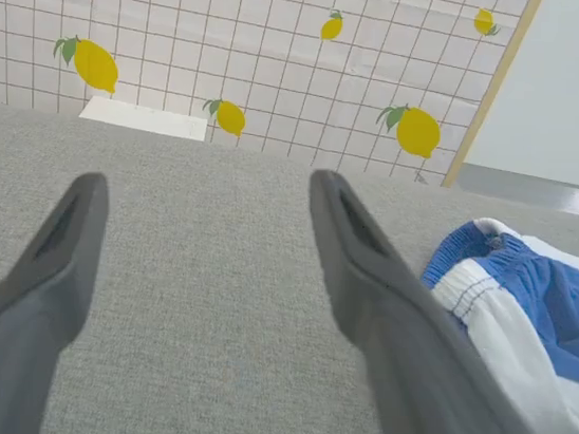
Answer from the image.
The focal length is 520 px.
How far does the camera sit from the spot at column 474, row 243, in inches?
13.3

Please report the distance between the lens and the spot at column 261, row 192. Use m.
0.376

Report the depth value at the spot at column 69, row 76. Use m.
0.856

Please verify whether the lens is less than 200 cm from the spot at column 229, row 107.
Yes.

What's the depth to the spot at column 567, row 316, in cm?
23.6

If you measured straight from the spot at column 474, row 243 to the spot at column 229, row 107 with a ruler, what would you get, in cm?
65.0

